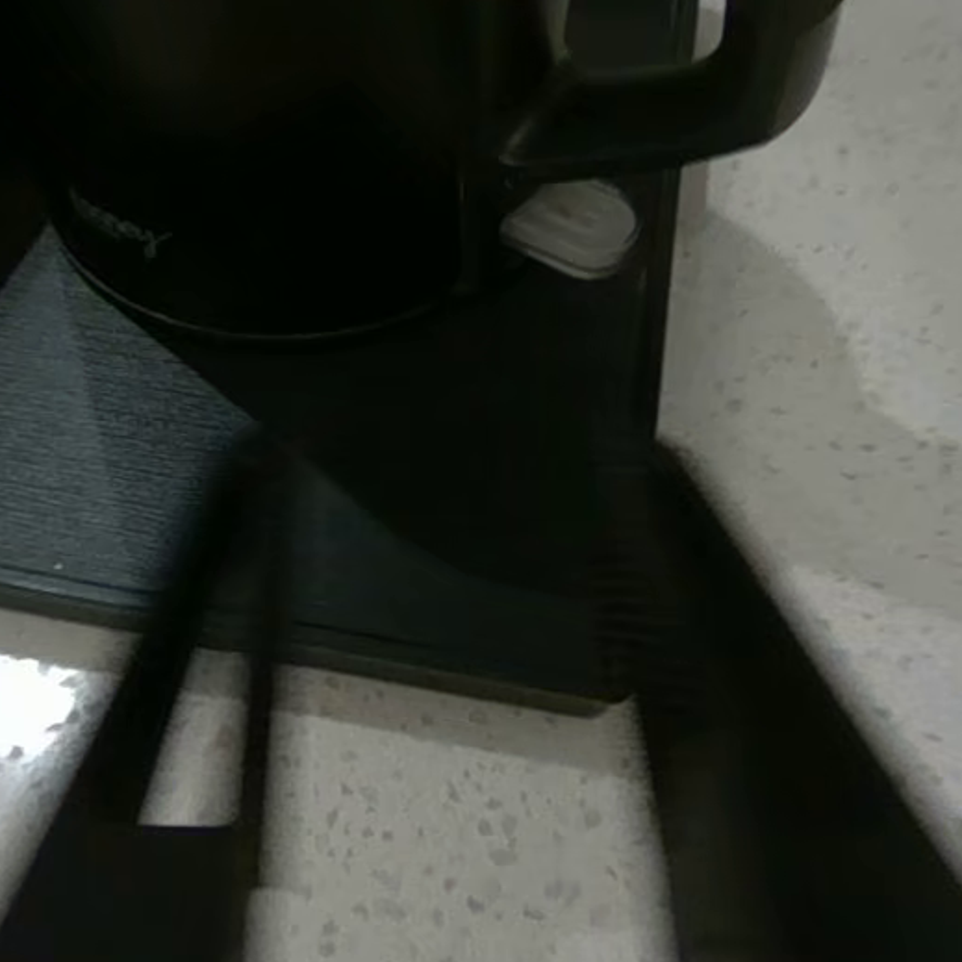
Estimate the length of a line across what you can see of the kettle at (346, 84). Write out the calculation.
Real size: about 15.1 cm
Endpoints: (25, 84), (816, 84)
Size in the image = 816 - 25 = 791 px
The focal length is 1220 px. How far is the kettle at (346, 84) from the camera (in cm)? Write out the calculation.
Distance from the camera = focal length * real size / size in the image = 1220 * 15.1 / 791 = 23.3 cm
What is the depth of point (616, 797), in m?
0.226
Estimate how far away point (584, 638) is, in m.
0.238
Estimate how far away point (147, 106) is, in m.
0.231
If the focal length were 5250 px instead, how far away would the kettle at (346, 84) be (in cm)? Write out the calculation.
Distance from the camera = focal length * real size / size in the image = 5250 * 15.1 / 791 = 100.2 cm
